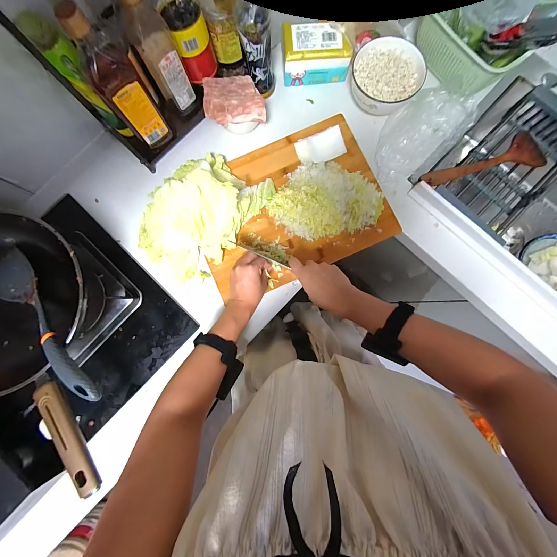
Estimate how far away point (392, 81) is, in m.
0.521
